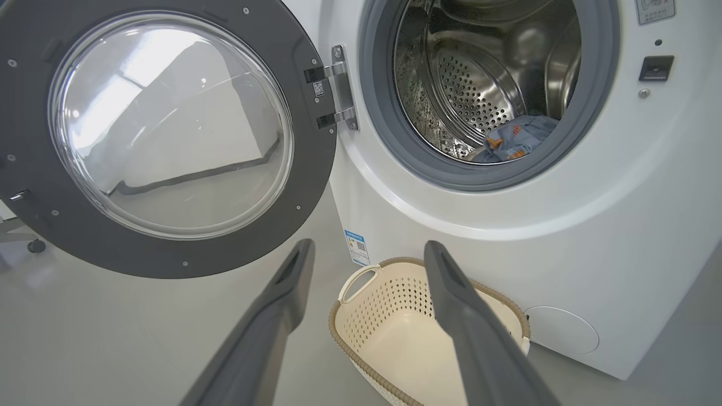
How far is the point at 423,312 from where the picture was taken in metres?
0.58

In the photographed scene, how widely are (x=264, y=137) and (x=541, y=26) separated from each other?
1.908ft

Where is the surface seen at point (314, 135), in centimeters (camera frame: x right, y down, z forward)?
(-7.8, -11.5, 47.1)

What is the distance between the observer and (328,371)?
0.52 m

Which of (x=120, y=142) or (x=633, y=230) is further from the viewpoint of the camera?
(x=120, y=142)

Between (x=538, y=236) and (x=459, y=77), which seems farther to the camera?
(x=459, y=77)

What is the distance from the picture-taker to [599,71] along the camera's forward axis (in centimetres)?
26.0

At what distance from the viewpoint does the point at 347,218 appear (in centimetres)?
66.4

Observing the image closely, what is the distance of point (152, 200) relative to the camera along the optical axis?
0.38 m

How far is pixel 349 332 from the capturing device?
505mm

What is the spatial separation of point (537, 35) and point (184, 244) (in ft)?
2.51

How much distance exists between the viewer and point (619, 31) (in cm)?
23.8

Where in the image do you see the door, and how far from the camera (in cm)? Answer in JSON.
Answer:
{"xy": [310, 170], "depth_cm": 48.8}

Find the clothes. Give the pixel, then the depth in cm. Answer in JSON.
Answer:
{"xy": [516, 143], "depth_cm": 46.3}

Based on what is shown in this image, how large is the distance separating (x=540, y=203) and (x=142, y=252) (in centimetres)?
56.1

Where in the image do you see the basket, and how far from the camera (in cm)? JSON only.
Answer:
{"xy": [395, 305], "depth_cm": 58.9}

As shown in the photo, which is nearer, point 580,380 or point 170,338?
point 580,380

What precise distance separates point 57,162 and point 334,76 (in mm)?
385

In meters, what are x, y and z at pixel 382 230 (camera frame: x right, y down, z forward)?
(0.048, 0.060, 0.598)

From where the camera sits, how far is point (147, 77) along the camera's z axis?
0.33m
